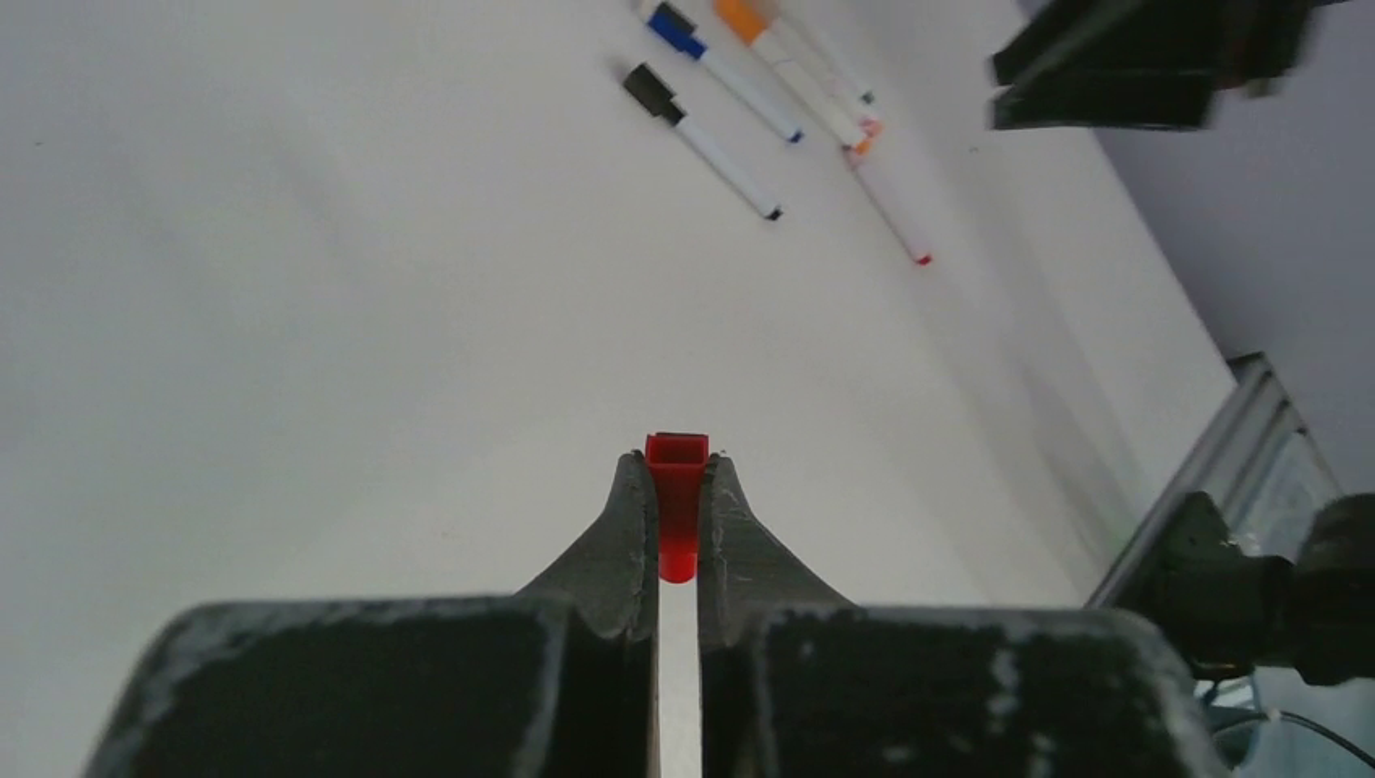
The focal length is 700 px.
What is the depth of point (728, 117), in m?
0.38
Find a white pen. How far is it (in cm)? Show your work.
Pixel: (642, 81)
Endpoints: (631, 72), (777, 219)
Apparent span = √((777 - 631)² + (219 - 72)²) = 207 px
Physical span ≈ 10.4 cm
Distance from the camera = focal length × physical span / apparent span = 700 × 10.4 / 207 = 35.2 cm
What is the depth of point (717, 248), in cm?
35.2
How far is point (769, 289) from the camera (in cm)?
36.1
